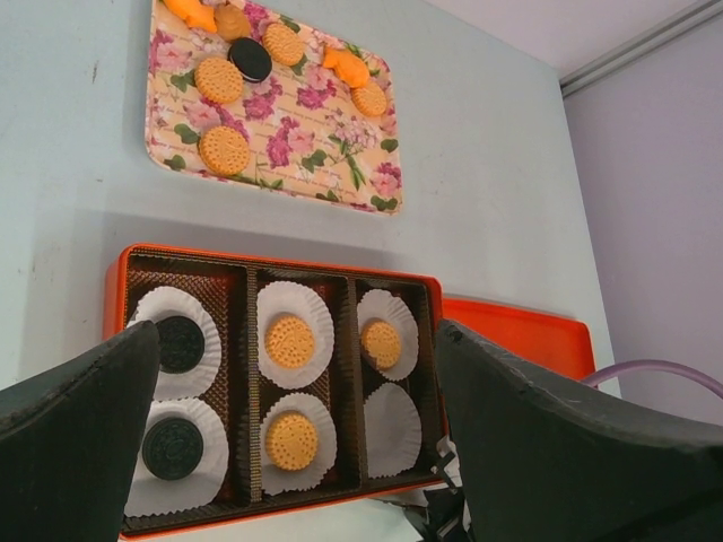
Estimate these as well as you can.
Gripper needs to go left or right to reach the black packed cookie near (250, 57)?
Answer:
That's left.
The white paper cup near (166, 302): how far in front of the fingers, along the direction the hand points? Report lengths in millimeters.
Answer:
153 mm in the pointing direction.
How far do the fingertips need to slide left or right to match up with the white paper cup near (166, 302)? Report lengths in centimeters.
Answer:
Should be 10.8 cm left.
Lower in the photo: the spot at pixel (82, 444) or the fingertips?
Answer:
The spot at pixel (82, 444) is lower in the photo.
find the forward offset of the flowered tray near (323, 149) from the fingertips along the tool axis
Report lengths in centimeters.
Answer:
36.3 cm or so.
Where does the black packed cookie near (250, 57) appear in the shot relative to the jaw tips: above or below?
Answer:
In the shot, the black packed cookie near (250, 57) is above the jaw tips.
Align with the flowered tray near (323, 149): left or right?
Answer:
Right, as far as I can tell.
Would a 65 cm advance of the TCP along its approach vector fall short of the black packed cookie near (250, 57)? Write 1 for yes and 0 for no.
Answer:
0
